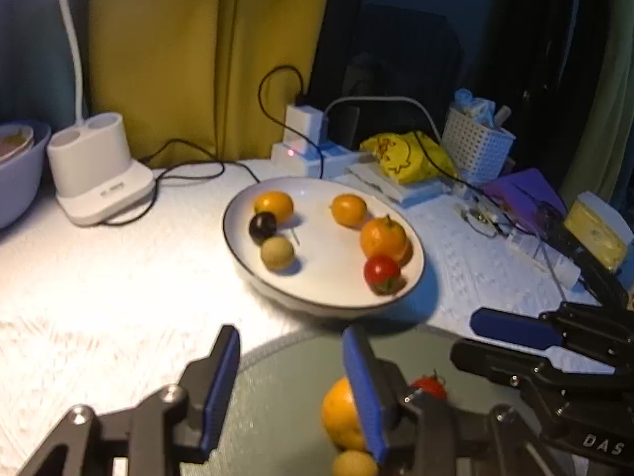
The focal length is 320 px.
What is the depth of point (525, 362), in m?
0.110
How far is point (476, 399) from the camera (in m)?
0.184
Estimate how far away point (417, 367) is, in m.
0.203
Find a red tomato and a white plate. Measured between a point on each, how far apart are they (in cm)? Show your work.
Red tomato: pixel (381, 271), depth ~ 23.7 cm
White plate: pixel (327, 285), depth ~ 24.9 cm
Gap across the image ~ 4.3 cm
Depth gap = 24.9 - 23.7 = 1.2 cm
Total distance = sqrt(gap across the image**2 + depth gap**2) = sqrt(4.3**2 + 1.2**2) = 4.5 cm
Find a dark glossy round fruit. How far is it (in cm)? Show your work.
Pixel: (264, 224)
Edges: (250, 236), (276, 217)
Size in the image = sqrt((276 - 250)**2 + (236 - 217)**2) = 32 px
Physical size ~ 2.7 cm
Distance from the camera = focal length * physical size / size in the image = 320 * 2.7 / 32 = 27.0 cm
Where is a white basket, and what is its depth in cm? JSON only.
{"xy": [478, 150], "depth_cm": 41.4}
